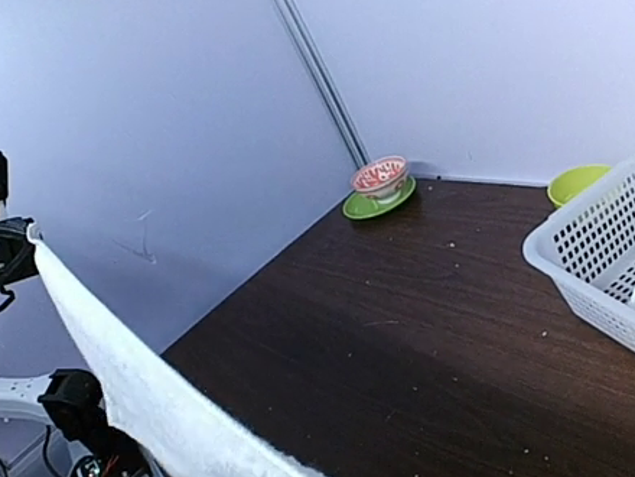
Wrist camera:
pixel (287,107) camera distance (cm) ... 101.9
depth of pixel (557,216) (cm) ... 48.6
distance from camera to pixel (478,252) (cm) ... 68.2
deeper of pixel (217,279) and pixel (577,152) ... pixel (217,279)
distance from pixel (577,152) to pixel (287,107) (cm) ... 59.4
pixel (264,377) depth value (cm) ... 66.7
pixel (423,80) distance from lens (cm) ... 84.5
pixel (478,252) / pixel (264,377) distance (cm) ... 35.4
